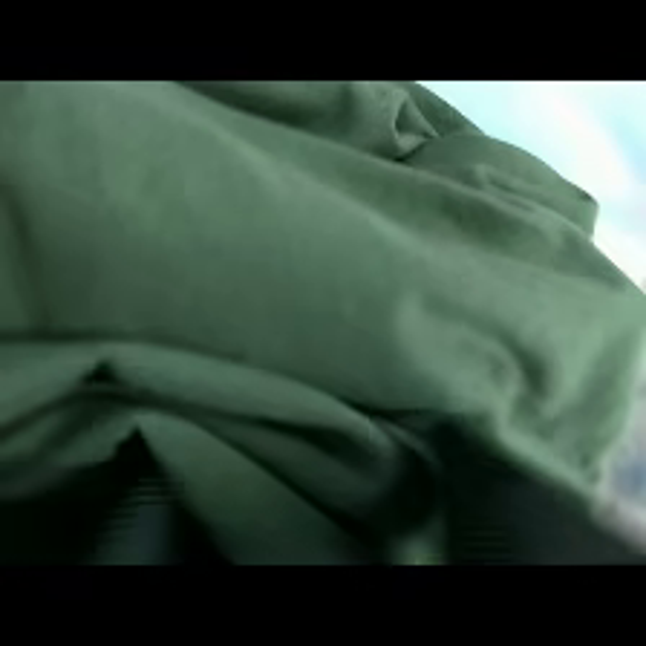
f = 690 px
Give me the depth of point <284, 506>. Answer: approx. 0.124 meters
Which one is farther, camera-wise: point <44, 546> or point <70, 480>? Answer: point <70, 480>
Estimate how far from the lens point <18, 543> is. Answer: approx. 0.108 meters
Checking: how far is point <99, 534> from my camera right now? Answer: approx. 0.125 meters
